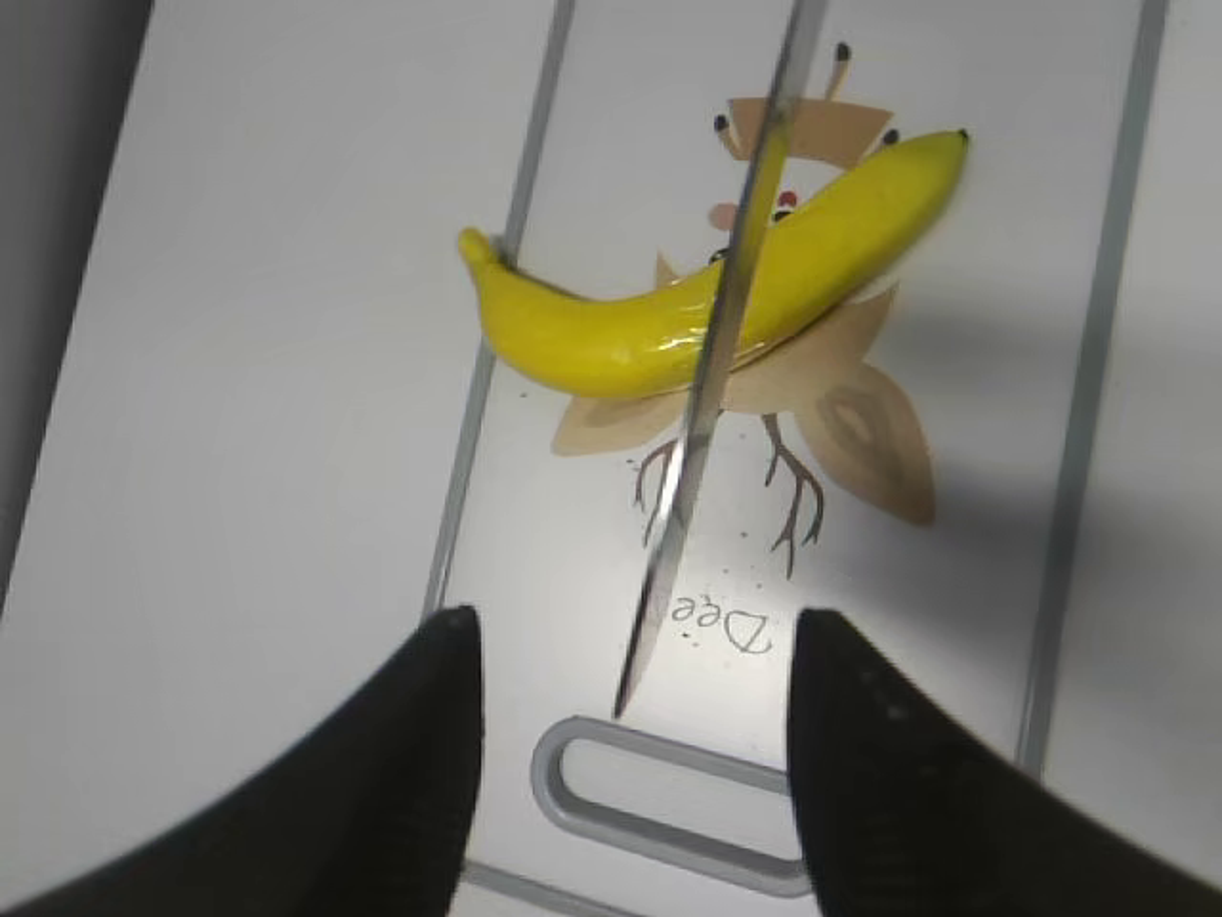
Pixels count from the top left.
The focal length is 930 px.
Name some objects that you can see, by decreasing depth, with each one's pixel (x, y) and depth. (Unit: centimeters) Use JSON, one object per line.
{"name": "white cutting board", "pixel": [976, 348], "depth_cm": 32.1}
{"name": "yellow banana", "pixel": [844, 235], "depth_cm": 30.9}

